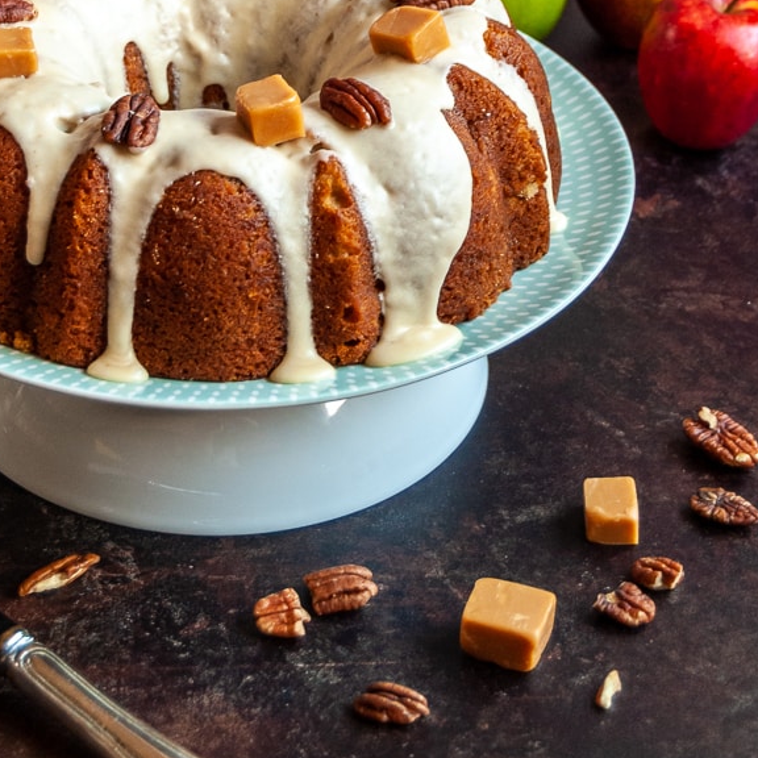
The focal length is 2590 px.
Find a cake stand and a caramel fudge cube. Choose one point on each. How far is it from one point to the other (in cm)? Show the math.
Cake stand: at (234, 424), depth ≈ 87.0 cm
Caramel fudge cube: at (507, 623), depth ≈ 81.3 cm
Offset across the image ≈ 10.3 cm
Depth offset = 87.0 - 81.3 = 5.7 cm
Distance = √(offset across the image² + depth offset²) = √(10.3² + 5.7²) = 11.8 cm
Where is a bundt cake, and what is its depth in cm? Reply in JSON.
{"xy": [211, 144], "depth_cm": 84.2}
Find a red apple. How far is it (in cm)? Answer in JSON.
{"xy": [711, 65], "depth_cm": 108.2}
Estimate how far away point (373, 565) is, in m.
0.86
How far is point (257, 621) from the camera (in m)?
0.83
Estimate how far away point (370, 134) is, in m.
0.85
